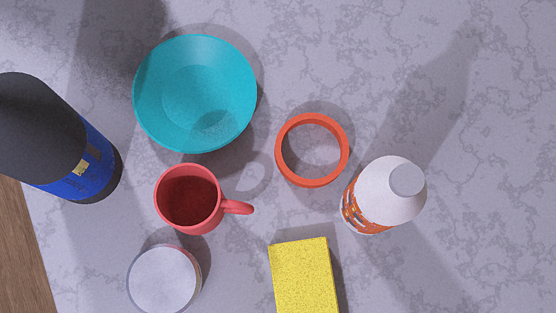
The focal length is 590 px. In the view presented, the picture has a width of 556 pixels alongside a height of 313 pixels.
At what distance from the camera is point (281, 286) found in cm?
69.0

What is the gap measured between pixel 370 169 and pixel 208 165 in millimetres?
236

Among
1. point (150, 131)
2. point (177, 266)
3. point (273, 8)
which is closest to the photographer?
point (177, 266)

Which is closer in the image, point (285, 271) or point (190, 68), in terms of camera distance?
point (285, 271)

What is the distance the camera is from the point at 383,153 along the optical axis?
0.753 meters

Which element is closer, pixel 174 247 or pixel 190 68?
pixel 174 247

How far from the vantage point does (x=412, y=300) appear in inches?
28.22

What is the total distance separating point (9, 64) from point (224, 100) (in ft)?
0.919

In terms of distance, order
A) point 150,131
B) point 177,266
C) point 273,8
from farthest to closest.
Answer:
1. point 273,8
2. point 150,131
3. point 177,266

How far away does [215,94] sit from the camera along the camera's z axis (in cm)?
75.8

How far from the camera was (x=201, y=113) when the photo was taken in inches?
29.62

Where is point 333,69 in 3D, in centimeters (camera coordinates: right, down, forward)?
(7.2, -11.4, 77.3)

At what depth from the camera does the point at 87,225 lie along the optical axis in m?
0.724

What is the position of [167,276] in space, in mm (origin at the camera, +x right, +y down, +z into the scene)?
(-126, 137, 681)

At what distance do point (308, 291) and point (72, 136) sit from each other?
0.319m

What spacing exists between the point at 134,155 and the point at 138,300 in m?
0.179

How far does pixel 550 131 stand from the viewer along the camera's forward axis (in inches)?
30.09

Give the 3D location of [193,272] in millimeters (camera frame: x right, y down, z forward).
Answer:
(-97, 133, 682)

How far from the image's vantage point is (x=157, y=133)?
0.731 m

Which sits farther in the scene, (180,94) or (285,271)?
(180,94)

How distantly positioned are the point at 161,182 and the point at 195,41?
0.205 metres

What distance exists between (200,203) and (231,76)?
166 millimetres

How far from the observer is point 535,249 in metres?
0.733
